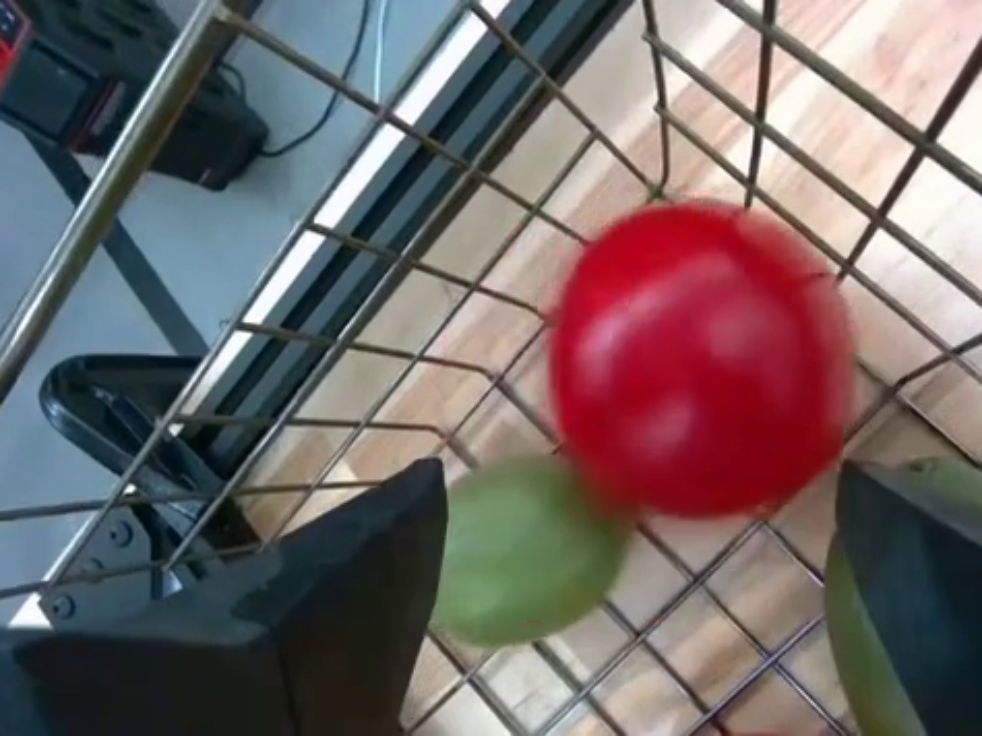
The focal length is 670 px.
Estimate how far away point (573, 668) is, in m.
0.204
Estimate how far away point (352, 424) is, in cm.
22.1
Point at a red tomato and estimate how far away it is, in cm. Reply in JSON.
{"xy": [699, 342], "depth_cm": 11.9}
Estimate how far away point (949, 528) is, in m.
0.078
